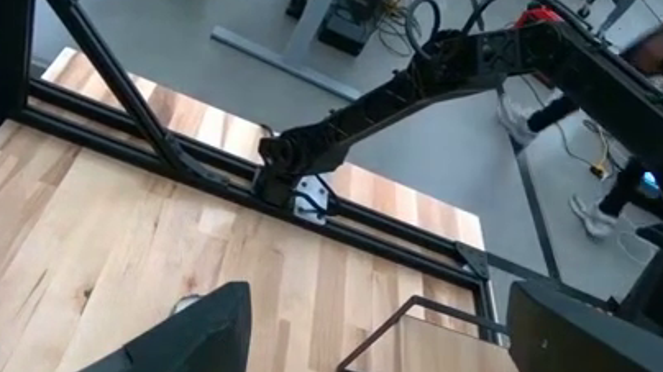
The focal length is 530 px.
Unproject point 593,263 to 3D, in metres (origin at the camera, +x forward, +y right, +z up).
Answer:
(2.445, 1.200, -0.354)

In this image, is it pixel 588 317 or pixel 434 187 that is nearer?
pixel 588 317

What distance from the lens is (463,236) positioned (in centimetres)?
92.5

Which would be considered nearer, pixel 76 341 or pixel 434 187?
pixel 76 341

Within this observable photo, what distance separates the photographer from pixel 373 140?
7.581ft

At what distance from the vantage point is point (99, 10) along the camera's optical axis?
6.851 ft

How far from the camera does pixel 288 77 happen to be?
235.1 cm

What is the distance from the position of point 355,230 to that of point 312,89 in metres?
1.652

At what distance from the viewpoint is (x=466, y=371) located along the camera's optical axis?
54.5 centimetres

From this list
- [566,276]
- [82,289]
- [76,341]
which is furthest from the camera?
[566,276]

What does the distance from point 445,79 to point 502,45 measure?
6.3cm

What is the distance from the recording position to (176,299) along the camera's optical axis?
614 mm

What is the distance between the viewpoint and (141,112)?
0.659 metres

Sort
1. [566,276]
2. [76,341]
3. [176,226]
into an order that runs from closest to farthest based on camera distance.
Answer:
[76,341] → [176,226] → [566,276]

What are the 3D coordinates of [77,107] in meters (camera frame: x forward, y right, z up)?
(0.717, -0.337, 0.104)

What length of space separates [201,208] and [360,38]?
2101 millimetres

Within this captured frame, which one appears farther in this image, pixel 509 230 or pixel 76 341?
pixel 509 230

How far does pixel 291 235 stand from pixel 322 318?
0.133m

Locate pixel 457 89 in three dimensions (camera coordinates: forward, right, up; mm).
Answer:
(512, 118, 91)

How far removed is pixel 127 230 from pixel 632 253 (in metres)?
2.700

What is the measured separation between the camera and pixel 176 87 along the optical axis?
1.996 meters

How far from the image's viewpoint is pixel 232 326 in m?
0.088

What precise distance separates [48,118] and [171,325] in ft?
2.294
